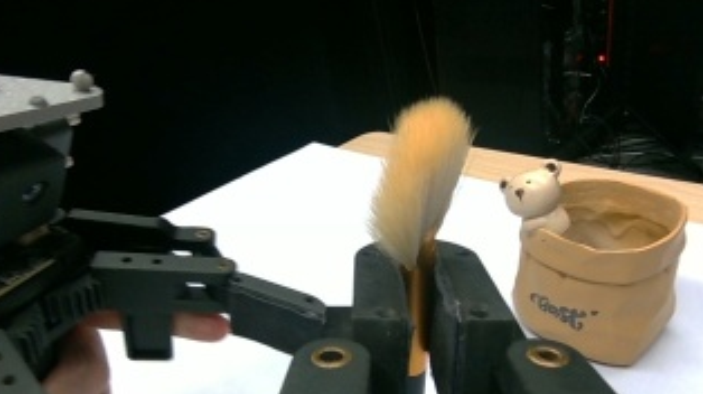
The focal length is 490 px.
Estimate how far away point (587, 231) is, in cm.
28.4
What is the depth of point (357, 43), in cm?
148.9
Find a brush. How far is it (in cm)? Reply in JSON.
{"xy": [426, 157], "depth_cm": 8.9}
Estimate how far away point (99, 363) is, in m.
0.18
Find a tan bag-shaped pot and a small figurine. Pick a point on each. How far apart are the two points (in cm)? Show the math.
Tan bag-shaped pot: pixel (594, 289), depth ≈ 23.4 cm
Small figurine: pixel (531, 191), depth ≈ 23.7 cm
Gap in the image plane ≈ 5.6 cm
Depth gap = 23.7 - 23.4 = 0.3 cm
Distance = √(gap in the image plane² + depth gap²) = √(5.6² + 0.3²) = 5.6 cm
